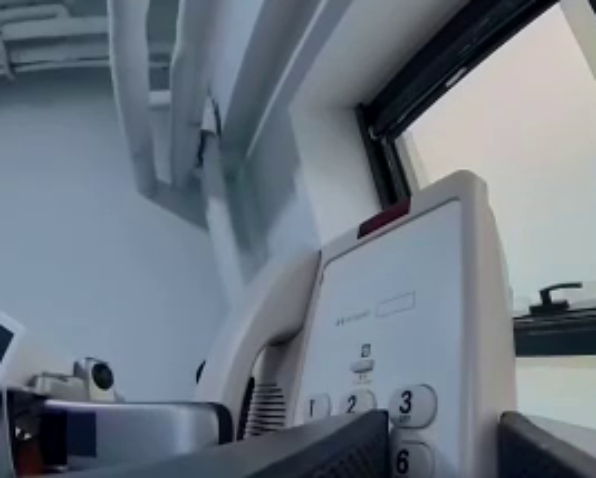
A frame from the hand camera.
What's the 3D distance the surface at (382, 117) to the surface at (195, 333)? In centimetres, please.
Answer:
146.0cm.
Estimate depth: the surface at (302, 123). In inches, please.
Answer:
44.8in.
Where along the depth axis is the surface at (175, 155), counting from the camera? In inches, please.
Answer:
66.8in.
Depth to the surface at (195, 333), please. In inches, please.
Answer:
74.4in.
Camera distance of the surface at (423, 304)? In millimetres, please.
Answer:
108mm.
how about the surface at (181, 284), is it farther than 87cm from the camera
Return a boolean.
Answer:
True
